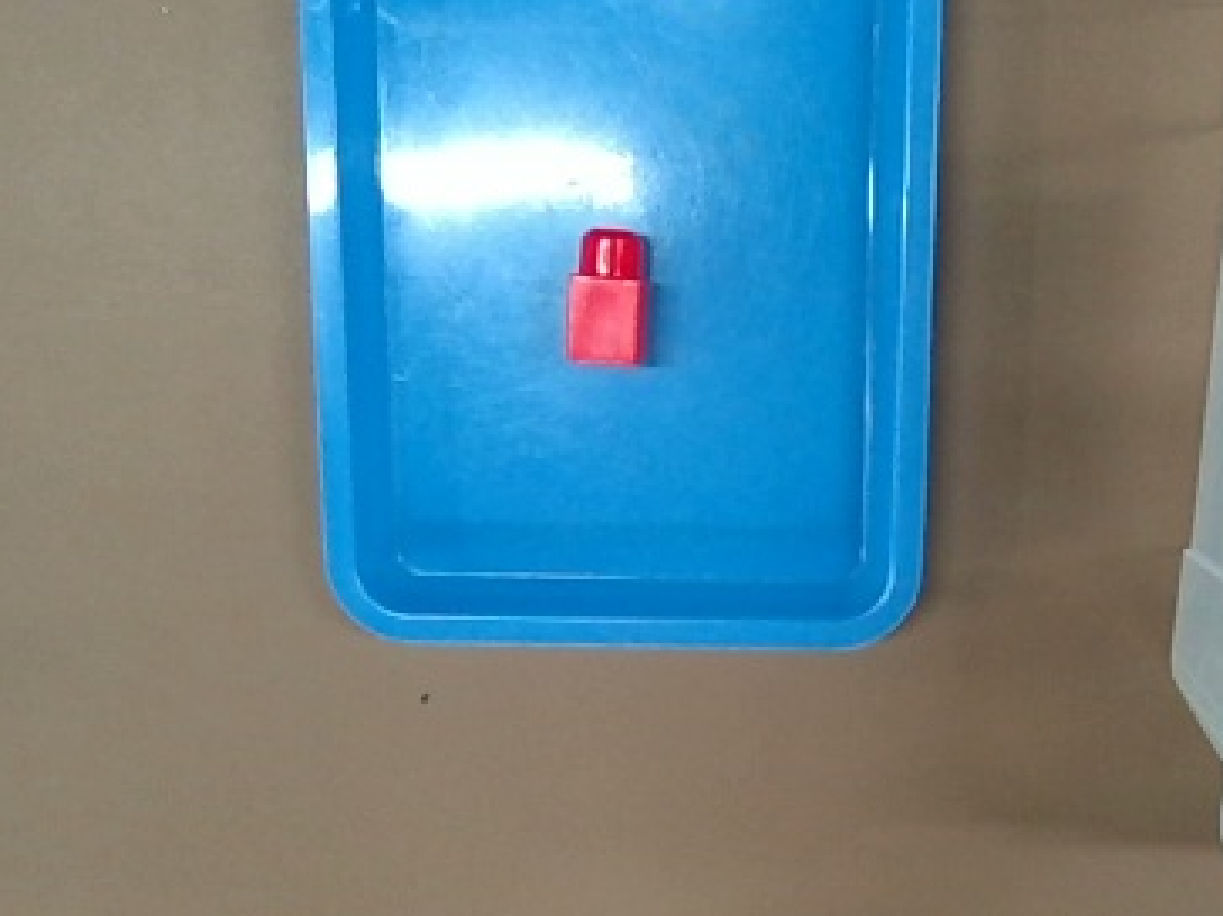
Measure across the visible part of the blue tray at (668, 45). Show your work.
Physical size ≈ 26.3 cm
Opposite edges: (311, 244), (931, 251)
Apparent size = sqrt((931 - 311)^2 + (251 - 244)^2) = 620 px
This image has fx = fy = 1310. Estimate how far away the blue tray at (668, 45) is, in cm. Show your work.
Distance = focal length * physical size / apparent size = 1310 * 26.3 / 620 = 55.6 cm
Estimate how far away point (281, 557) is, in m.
0.60
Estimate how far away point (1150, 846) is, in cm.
63.1
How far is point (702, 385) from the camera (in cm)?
58.9
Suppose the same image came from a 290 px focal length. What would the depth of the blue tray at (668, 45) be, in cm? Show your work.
Distance = focal length * physical size / apparent size = 290 * 26.3 / 620 = 12.3 cm
